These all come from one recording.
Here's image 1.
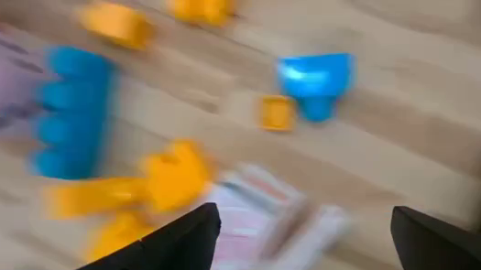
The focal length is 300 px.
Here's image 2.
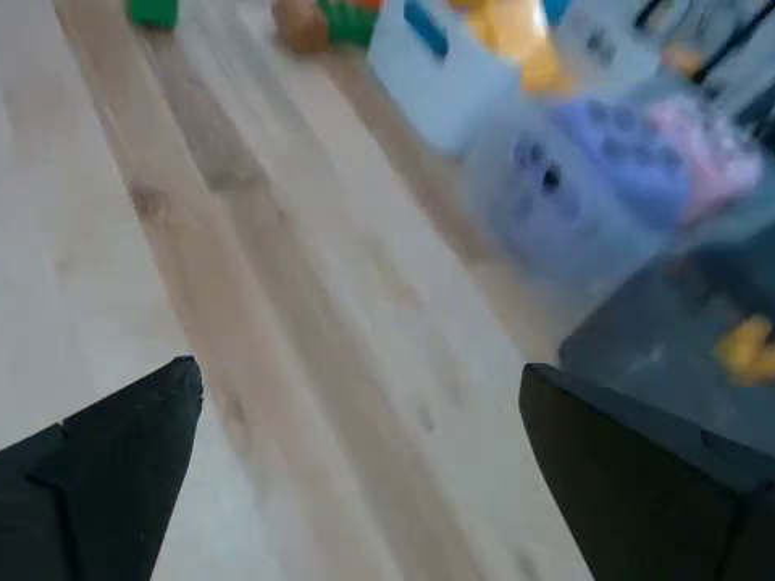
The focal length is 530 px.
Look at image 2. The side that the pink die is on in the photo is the right.
